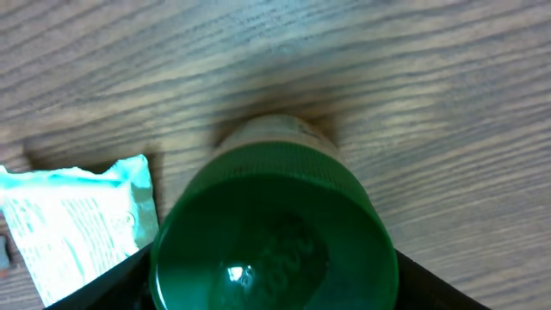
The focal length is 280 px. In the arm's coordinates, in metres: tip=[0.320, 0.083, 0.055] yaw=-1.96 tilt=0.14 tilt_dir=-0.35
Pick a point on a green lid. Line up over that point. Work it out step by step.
Green lid: at (272, 241)
Spot straight below the gripper: (272, 256)
Error right in the picture ≈ 0.000 m
Error up in the picture ≈ 0.019 m
Picture right, in the arm's axes = (cos(yaw), sin(yaw)) = (cos(-1.96), sin(-1.96)) = (-0.379, -0.925)
Picture up, in the arm's axes = (-sin(yaw), cos(yaw)) = (0.925, -0.379)
Move = error right × picture right + error up × picture up = 0.000 × (-0.379, -0.925) + 0.019 × (0.925, -0.379) = (0.018, -0.007) m
Target = tip + move = (0.320, 0.083) + (0.018, -0.007) = (0.338, 0.076) m
Distance to move = √(0.018² + (-0.007)²) = 0.019 m
Already lined up (within 0.02 m)? 0.019 < 0.02, so yes
